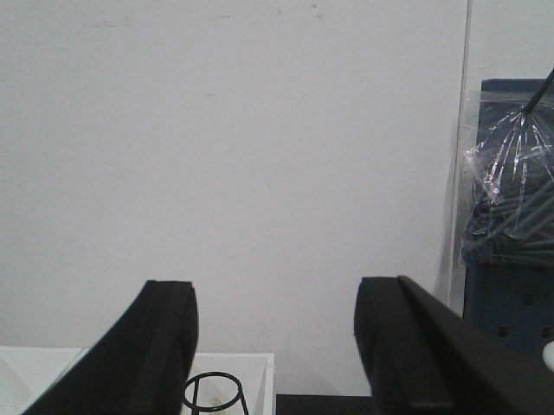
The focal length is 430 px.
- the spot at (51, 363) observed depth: 71 cm
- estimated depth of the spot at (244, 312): 75 cm
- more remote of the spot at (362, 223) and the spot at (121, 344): the spot at (362, 223)
